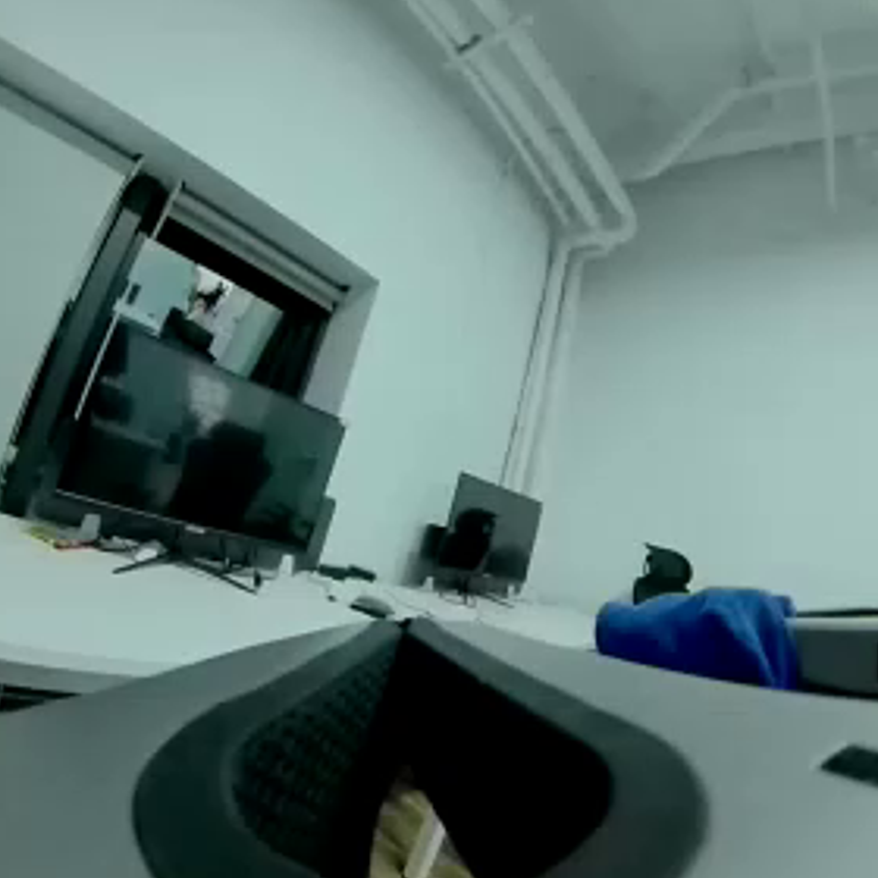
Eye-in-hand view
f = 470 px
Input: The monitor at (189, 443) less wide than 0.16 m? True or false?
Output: False.
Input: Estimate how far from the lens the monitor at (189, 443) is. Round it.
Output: 0.95 m.
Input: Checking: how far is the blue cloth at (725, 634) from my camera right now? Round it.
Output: 0.19 m.
